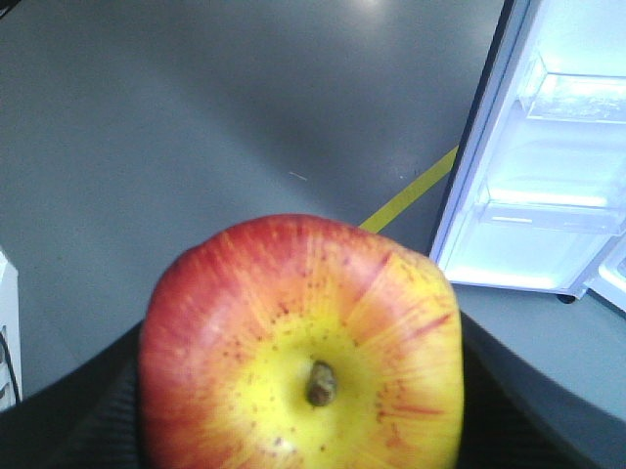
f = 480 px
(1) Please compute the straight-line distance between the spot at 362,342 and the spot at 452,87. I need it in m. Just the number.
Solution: 1.938
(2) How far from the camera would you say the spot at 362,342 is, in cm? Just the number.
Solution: 9.2
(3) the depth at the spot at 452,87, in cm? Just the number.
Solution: 187.9
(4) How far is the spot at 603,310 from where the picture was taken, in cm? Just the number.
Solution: 129.4
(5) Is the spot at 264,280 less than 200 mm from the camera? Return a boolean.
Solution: true
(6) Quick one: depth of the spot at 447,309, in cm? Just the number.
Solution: 9.7
